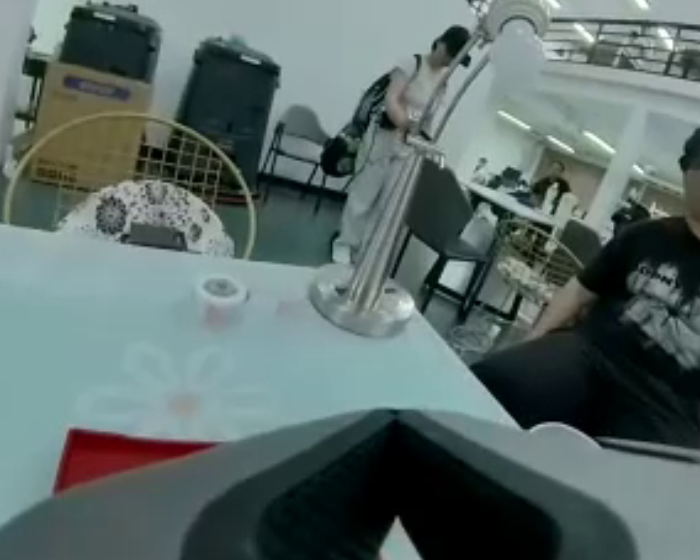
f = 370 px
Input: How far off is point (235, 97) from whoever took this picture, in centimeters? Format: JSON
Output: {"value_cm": 212.6}
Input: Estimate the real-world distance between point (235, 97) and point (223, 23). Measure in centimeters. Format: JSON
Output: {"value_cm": 84.4}
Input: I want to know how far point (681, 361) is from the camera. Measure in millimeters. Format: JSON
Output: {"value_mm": 705}
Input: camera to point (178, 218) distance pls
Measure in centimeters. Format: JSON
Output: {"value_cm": 87.4}
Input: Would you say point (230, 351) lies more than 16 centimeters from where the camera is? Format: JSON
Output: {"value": true}
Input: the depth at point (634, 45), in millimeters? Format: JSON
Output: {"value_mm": 3369}
